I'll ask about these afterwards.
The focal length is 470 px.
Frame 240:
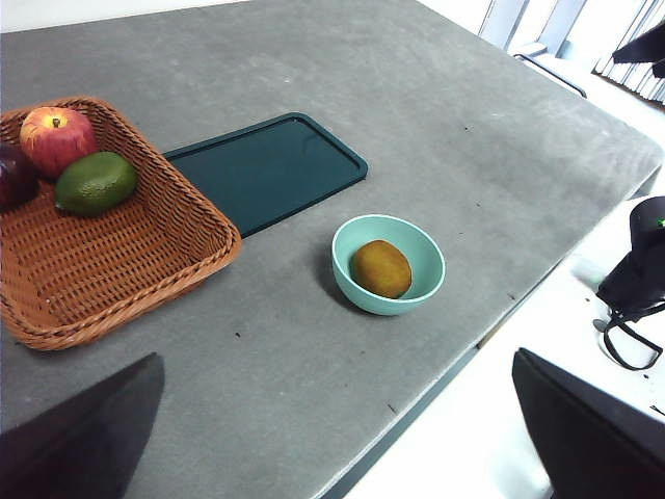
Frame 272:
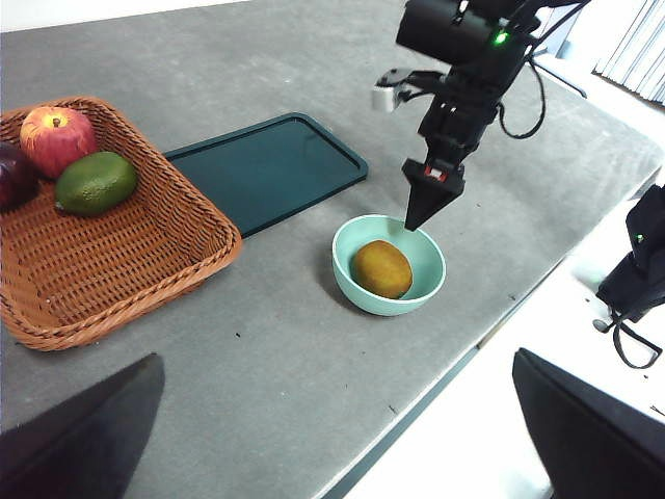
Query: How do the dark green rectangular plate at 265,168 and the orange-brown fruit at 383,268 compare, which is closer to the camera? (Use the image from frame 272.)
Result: The orange-brown fruit.
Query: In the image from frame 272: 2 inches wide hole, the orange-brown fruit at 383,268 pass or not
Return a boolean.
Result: False
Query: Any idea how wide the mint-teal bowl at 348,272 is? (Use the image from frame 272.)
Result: 4.7 inches.
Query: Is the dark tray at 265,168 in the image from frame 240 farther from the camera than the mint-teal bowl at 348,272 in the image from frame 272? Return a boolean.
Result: True
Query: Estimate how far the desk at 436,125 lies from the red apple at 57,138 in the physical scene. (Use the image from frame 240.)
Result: 21.8 inches.
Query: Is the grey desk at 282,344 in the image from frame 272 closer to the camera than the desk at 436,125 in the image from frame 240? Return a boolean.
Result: True
